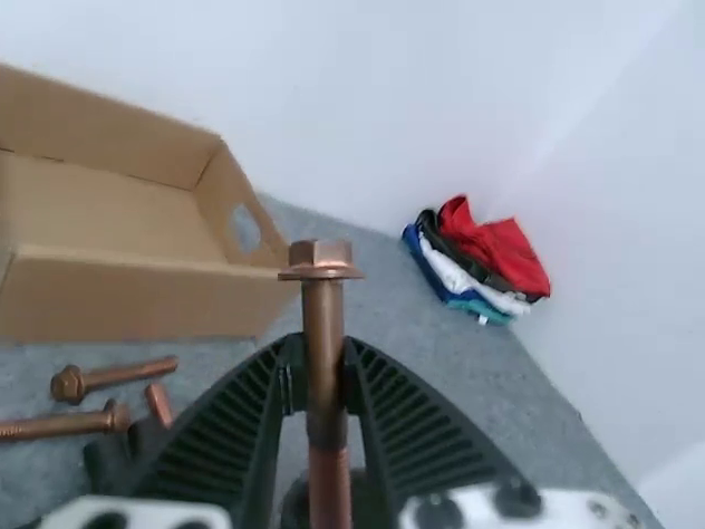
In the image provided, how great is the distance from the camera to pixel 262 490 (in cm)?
8.5

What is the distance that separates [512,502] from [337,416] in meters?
0.057

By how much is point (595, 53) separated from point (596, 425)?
19.20 inches

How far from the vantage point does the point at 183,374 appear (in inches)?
13.00

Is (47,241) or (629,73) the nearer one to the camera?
(47,241)

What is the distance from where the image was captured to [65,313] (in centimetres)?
27.4

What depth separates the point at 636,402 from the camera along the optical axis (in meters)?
0.632

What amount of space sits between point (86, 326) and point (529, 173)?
66.8cm

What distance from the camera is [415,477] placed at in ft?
0.251

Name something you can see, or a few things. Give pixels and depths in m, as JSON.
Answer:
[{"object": "bolt", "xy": [321, 319], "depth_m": 0.118}]

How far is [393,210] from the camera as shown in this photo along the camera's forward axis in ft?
2.349

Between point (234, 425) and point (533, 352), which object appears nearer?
point (234, 425)

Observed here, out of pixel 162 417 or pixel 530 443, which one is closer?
pixel 162 417

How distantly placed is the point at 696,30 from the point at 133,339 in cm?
72.9

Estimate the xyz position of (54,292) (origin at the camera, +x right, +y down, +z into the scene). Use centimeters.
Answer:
(-15.3, 1.5, 25.9)

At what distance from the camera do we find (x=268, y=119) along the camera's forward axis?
52.9 centimetres

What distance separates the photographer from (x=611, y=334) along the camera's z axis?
26.07 inches

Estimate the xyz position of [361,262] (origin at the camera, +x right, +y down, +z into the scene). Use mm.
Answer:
(12, -2, 616)
